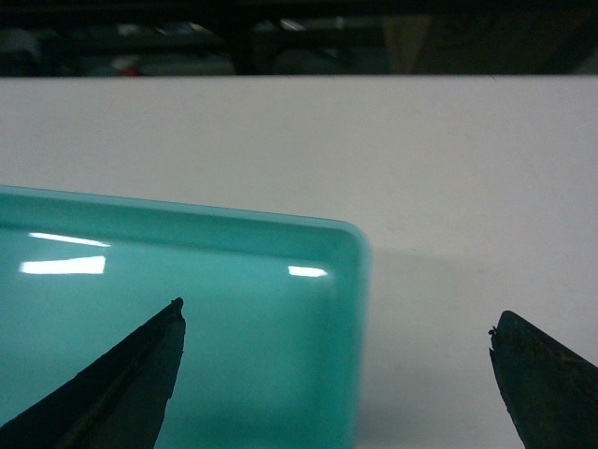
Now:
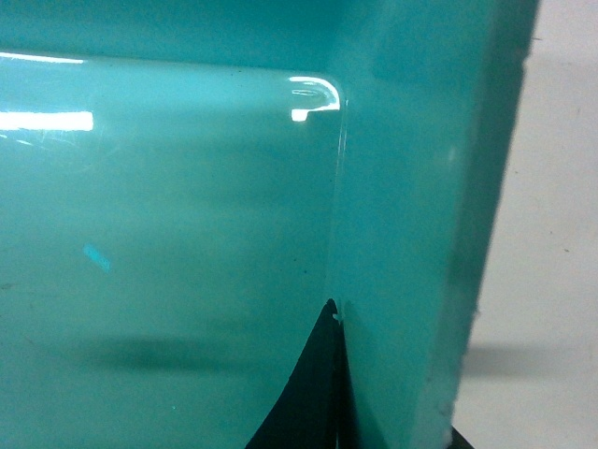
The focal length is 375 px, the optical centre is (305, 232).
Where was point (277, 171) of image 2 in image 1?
[272, 304]
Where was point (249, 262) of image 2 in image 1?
[253, 357]
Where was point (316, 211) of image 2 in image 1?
[292, 326]
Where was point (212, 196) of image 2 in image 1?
[235, 318]
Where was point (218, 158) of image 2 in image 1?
[239, 297]
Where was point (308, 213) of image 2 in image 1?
[288, 327]
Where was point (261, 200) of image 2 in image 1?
[262, 320]
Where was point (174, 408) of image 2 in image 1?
out of view
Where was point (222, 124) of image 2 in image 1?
[243, 279]
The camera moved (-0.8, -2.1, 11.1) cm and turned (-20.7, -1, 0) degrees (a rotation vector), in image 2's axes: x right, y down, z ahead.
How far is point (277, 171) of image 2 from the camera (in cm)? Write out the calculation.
Same point in image 1: (272, 304)
Lens distortion: small
Corrected for the turn = (272, 304) rotated by (20.7, 1, 0) degrees = (279, 167)
Parallax in y = 167 - 171 = -4 px, too small to triangulate
Depth ≈ 13.1 cm
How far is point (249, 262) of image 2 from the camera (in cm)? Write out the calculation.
Same point in image 1: (253, 357)
Lens distortion: small
Corrected for the turn = (253, 357) rotated by (20.7, 1, 0) degrees = (262, 217)
Parallax in y = 217 - 262 = -45 px
Pixels from centre = 217 - 232 = -15 px
Depth = (focal length × move down - pixels from centre × move ahead) / parallax = (375 × (-2.1) - (-15) × 11.1) / (-45) = (-787.5 - (-166.5)) / (-45) = -621 / (-45) = 13.8 cm
